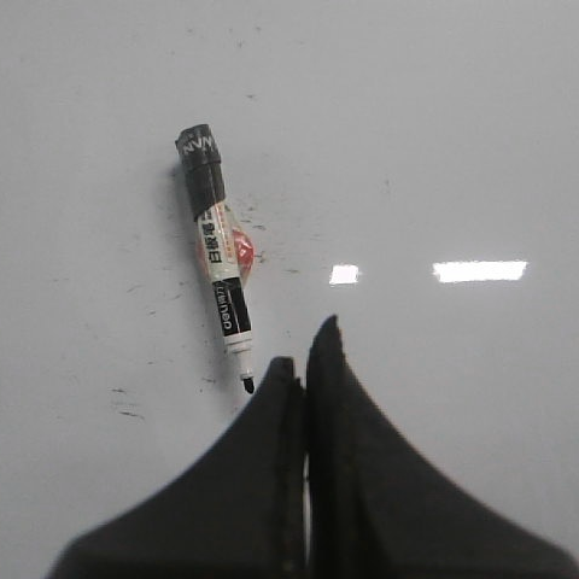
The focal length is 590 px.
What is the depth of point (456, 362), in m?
0.323
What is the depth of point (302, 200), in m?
0.330
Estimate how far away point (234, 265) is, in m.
0.303
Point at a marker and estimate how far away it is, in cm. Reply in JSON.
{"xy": [202, 162], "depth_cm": 30.1}
